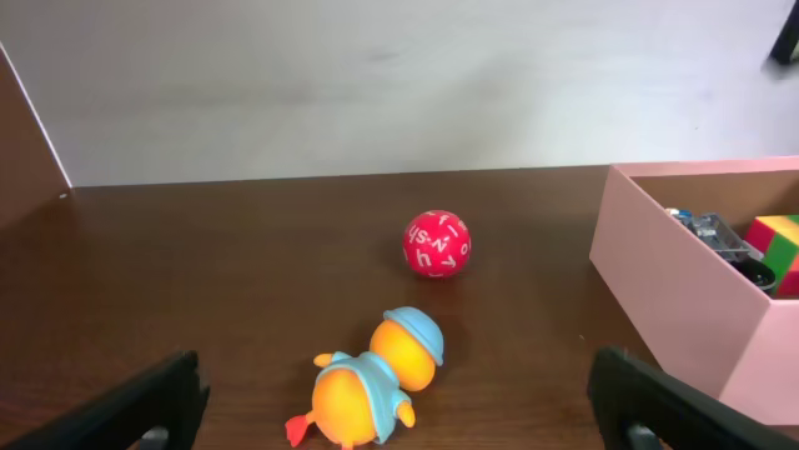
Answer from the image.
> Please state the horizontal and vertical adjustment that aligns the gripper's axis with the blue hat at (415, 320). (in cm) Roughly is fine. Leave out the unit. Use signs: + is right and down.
1, 11
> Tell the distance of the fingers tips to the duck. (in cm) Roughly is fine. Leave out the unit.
16
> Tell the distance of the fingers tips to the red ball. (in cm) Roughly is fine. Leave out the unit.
28
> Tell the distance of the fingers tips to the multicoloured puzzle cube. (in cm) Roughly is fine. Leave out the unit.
41
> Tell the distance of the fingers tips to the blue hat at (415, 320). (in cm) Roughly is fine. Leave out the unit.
19
